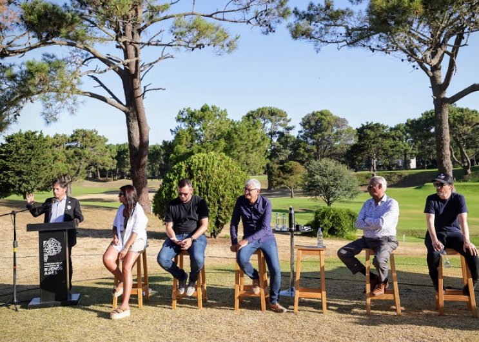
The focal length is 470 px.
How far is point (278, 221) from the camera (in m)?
7.355
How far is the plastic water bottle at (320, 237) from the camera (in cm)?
648.0
